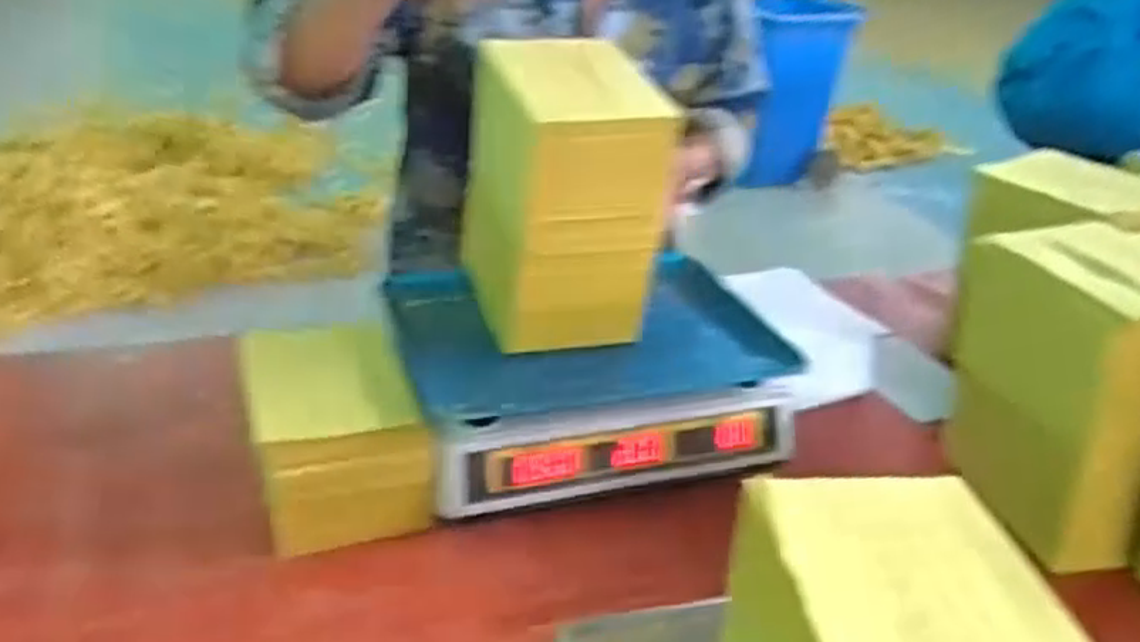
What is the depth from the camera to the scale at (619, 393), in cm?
85.7
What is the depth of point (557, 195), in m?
0.75
